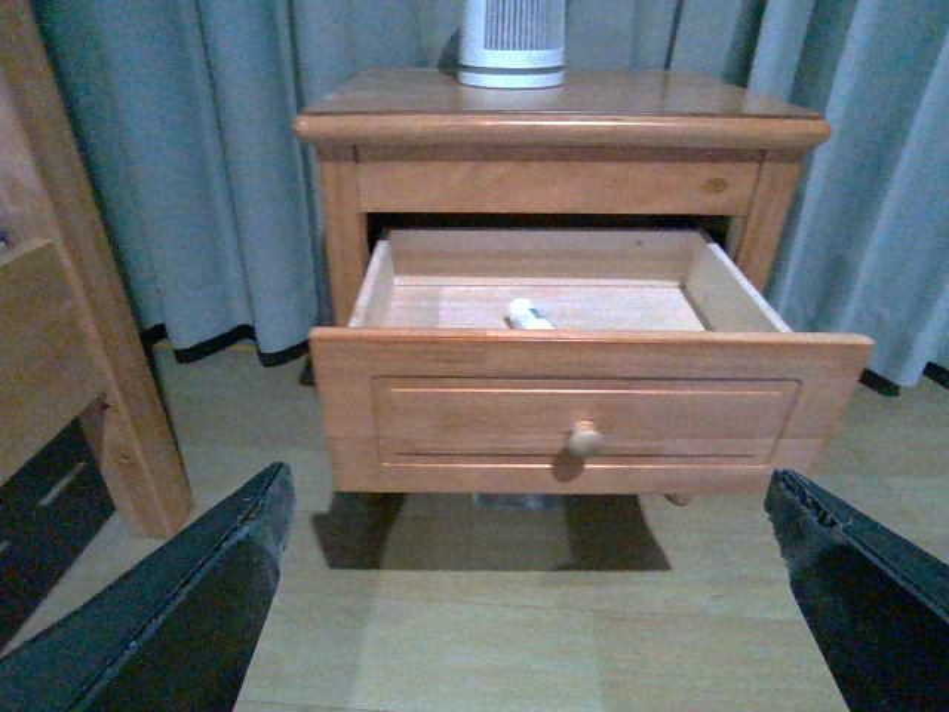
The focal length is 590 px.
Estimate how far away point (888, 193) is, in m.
0.858
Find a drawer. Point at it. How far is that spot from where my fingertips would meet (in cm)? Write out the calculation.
Where the fingertips would meet: pixel (525, 489), depth: about 10.2 cm
Drawer: pixel (668, 381), depth: about 41.3 cm
Forward = object depth - fingertip depth = 41.3 - 10.2 = 31.1 cm
Right of the fingertips: about 12.7 cm
Down from the fingertips: about -0.9 cm
Total distance = sqrt(forward^2 + right^2 + down^2) = sqrt(31.1^2 + 12.7^2 + (-0.9)^2) = 33.6 cm
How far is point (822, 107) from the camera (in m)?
0.801
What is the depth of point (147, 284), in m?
1.013
